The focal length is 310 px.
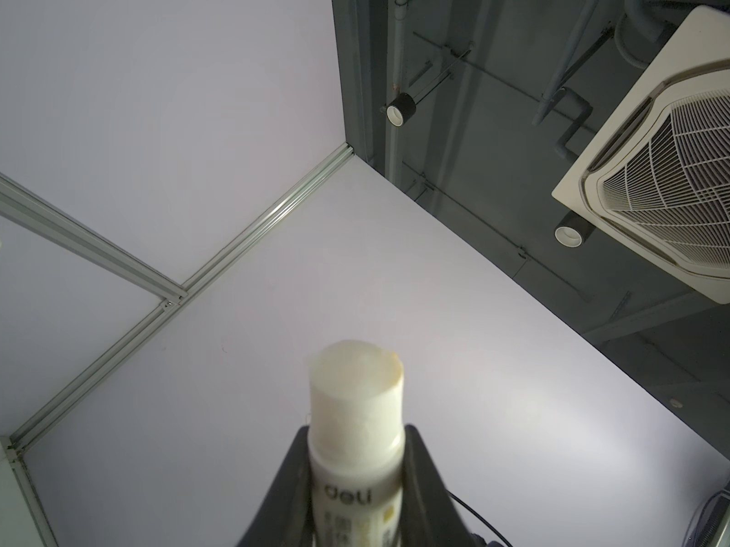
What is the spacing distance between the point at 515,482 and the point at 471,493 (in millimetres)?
86

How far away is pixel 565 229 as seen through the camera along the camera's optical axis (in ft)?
6.321

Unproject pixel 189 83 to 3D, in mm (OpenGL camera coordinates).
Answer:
(-267, 271, -458)

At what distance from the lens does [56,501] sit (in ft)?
1.945

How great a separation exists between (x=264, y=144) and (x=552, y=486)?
2.740 feet

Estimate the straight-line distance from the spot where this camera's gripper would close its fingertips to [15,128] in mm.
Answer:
516

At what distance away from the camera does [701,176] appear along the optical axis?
1.281m

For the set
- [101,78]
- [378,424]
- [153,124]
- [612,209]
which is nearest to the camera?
[378,424]

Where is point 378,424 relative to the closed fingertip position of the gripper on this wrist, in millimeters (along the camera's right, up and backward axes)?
(5, 18, 26)

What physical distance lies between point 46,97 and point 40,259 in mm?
235

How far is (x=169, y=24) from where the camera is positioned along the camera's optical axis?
1.292ft

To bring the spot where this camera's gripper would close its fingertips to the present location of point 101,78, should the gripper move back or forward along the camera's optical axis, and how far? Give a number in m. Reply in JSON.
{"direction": "forward", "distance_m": 0.278}

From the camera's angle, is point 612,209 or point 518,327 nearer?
point 518,327

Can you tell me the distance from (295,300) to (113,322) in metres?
0.375

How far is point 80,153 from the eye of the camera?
408 millimetres

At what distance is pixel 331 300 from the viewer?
2.336ft

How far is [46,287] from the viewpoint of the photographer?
488mm

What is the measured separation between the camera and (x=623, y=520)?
0.551m

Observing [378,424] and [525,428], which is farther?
[525,428]

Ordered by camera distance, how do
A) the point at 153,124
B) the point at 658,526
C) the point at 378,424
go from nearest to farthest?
the point at 378,424
the point at 153,124
the point at 658,526

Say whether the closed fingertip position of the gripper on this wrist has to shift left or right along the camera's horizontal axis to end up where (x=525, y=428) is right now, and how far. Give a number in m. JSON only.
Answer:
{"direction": "right", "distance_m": 0.313}

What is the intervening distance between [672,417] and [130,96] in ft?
3.441

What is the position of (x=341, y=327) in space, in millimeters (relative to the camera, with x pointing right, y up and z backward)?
(-53, -112, -689)

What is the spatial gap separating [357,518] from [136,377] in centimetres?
79.7

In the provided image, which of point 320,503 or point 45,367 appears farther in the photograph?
point 45,367

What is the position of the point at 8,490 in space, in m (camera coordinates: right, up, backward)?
(-0.618, -0.353, -0.524)

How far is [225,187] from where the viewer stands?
0.635m
